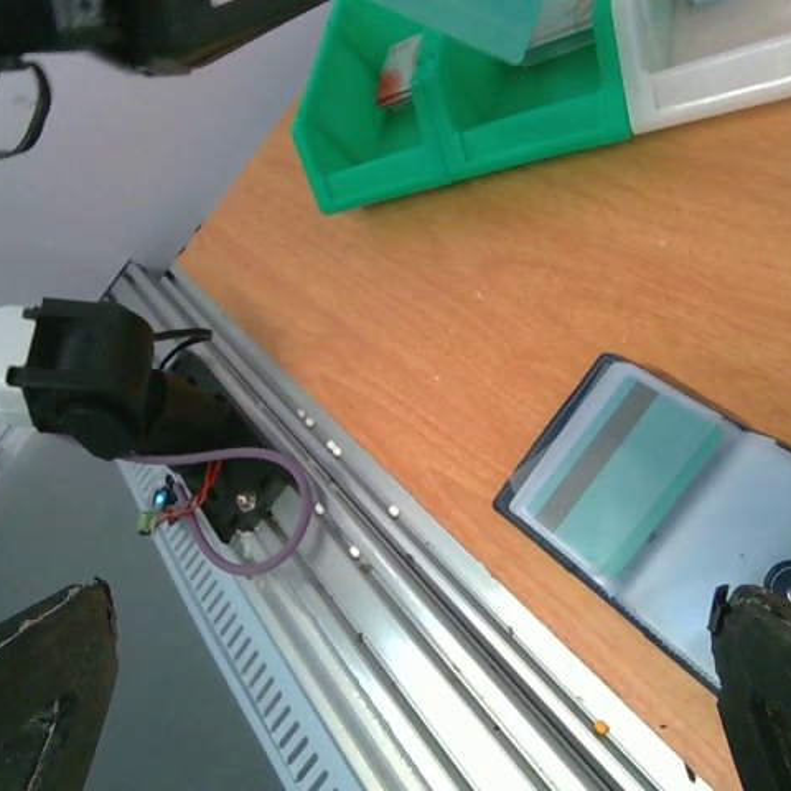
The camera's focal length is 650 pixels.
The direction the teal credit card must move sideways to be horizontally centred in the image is left.
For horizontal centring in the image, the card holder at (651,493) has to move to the left.
